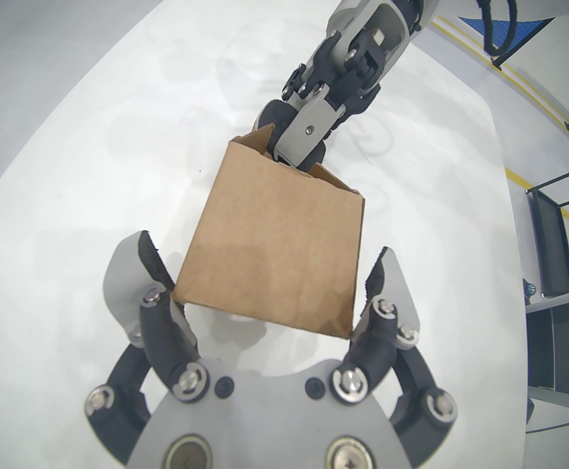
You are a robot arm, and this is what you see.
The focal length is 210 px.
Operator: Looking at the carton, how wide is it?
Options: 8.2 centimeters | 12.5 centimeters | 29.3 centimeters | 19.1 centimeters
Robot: 8.2 centimeters
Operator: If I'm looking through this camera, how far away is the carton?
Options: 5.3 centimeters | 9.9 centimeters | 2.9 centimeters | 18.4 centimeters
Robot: 9.9 centimeters
